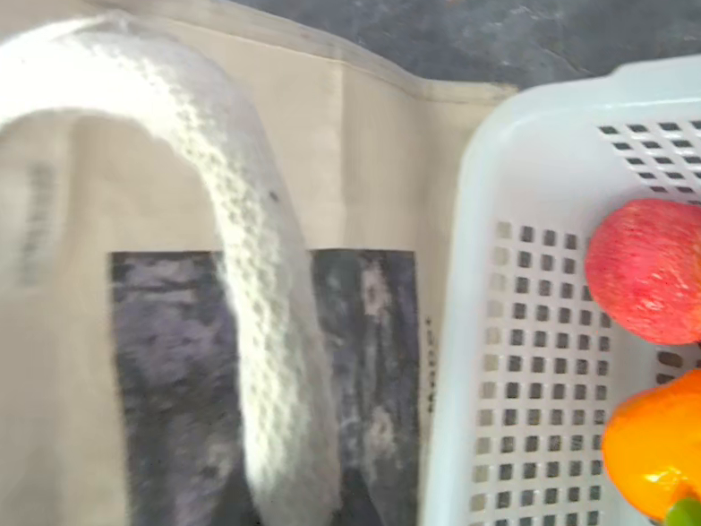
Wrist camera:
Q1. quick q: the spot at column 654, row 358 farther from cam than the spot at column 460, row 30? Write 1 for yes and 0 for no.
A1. 0

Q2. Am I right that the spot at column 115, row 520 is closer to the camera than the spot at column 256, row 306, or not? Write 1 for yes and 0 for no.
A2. 0

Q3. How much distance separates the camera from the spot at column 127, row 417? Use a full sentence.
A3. The spot at column 127, row 417 has a depth from the camera of 21.4 centimeters.

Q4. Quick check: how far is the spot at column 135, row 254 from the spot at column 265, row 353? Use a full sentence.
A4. A straight line from the spot at column 135, row 254 to the spot at column 265, row 353 would be 15.0 centimeters long.

